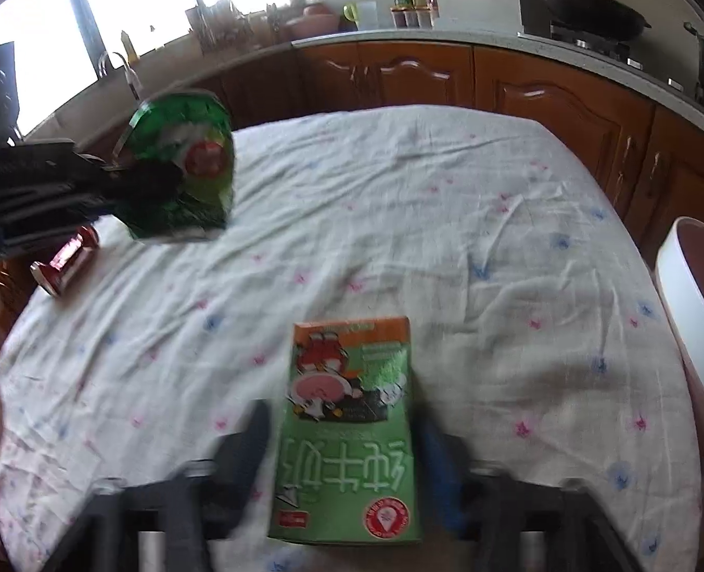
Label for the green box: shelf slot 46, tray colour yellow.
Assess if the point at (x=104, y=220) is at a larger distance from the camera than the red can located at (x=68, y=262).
Yes.
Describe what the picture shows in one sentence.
Dark gripper fingers reach toward a green box with cartoon artwork on a cloth-covered table in a kitchen, while a shiny green package is held up at the left.
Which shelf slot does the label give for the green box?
The label gives shelf slot 46.
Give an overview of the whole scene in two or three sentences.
A table covered with a wrinkled white cloth, patterned with small pink and blue stars, fills most of the view. A green printed box sits near the front between dark gripper fingers, with a shiny green package held up at the left and a small red item lying behind it. Brown wooden cabinets and a kitchen counter curve around the back, with a bright window at the upper left.
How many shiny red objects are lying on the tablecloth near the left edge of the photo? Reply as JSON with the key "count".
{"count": 1}
